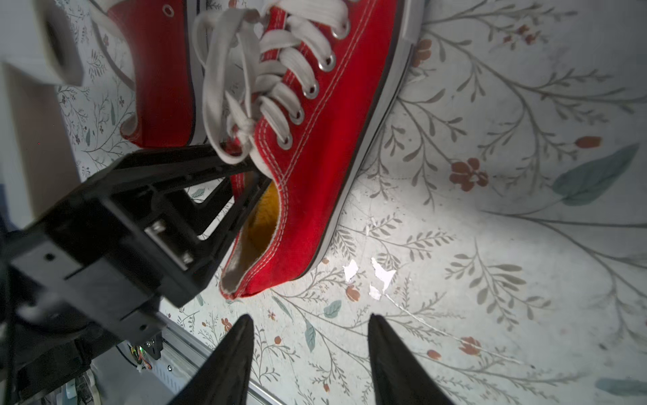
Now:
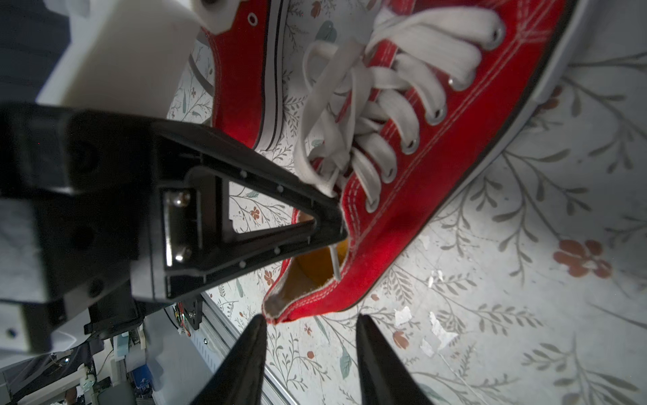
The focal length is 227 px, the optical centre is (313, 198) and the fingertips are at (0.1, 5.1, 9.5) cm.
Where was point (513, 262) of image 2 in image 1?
[424, 192]
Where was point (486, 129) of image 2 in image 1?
[376, 75]
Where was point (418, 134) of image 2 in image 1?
[315, 79]
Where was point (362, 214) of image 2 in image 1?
[277, 152]
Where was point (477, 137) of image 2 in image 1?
[370, 82]
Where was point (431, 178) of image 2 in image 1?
[341, 124]
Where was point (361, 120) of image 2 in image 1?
[267, 77]
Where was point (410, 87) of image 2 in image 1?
[301, 42]
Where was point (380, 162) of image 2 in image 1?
[286, 104]
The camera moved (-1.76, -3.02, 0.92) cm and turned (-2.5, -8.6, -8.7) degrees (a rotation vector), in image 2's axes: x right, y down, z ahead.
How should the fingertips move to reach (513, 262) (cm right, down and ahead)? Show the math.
Same point in image 1: (424, 192)
Lens distortion: small, but non-square pixels can throw off triangulation
Estimated depth: about 12.6 cm
Right of the camera: about 11.1 cm
Down from the camera: about 3.3 cm
From the fingertips = (right, down, depth) - fingertips = (11.1, 3.3, 12.6) - (0.1, 5.1, 9.5) = (11.0, -1.8, 3.1) cm
Is that point where the fingertips would close? no
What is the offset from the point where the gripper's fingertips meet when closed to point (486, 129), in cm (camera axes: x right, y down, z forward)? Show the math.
Same point in image 1: (376, 75)
Lens distortion: small, but non-square pixels can throw off triangulation
Estimated depth: about 10.0 cm
Right of the camera: about 7.7 cm
Down from the camera: about -2.8 cm
From the fingertips = (right, down, depth) - fingertips = (7.7, -2.8, 10.0) - (0.1, 5.1, 9.5) = (7.6, -7.9, 0.5) cm
Is that point where the fingertips would close? no
